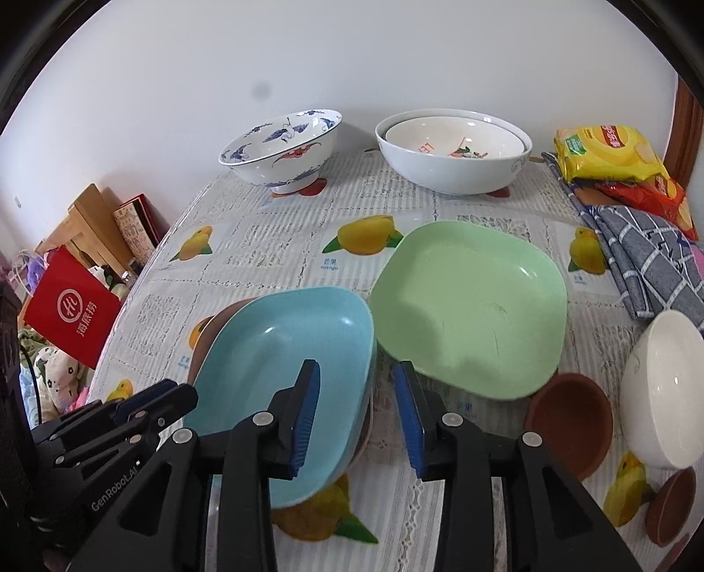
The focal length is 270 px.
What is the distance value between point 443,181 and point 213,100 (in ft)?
1.460

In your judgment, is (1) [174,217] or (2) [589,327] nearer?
(2) [589,327]

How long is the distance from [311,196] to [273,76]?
0.244 metres

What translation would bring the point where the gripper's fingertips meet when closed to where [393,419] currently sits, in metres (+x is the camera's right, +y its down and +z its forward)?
(0.023, 0.043, 0.037)

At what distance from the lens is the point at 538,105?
0.277m

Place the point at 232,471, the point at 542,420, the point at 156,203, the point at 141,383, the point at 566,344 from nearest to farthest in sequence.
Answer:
the point at 232,471
the point at 542,420
the point at 566,344
the point at 141,383
the point at 156,203

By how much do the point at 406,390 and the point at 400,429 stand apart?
88 mm

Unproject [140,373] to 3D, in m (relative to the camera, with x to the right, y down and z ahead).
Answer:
(-0.239, 0.081, 0.218)

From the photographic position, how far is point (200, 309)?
25.4 centimetres

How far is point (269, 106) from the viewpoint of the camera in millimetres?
363

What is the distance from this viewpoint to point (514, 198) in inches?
10.91

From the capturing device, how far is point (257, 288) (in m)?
0.254

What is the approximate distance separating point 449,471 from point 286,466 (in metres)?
0.044

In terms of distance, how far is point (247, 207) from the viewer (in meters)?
0.353

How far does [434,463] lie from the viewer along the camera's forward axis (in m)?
0.062

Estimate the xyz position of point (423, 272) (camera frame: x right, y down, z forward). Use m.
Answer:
(0.057, -0.024, 0.230)

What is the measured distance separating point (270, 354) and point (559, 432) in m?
0.200

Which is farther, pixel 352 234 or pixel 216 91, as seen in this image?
pixel 216 91

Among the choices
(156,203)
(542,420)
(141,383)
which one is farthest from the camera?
(156,203)

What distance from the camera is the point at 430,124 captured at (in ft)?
1.083

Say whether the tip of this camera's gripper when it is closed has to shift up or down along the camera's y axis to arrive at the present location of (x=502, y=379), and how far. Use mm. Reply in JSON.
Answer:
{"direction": "down", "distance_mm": 19}

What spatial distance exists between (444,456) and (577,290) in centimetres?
22.8

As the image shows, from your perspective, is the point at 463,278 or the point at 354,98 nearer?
the point at 463,278

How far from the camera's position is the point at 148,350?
0.769 ft

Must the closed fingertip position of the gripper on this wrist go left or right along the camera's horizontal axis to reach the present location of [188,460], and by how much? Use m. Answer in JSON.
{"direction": "left", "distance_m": 0.047}

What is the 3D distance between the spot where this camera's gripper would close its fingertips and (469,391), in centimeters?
6.8

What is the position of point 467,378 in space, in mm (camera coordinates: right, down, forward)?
(75, 54, 170)
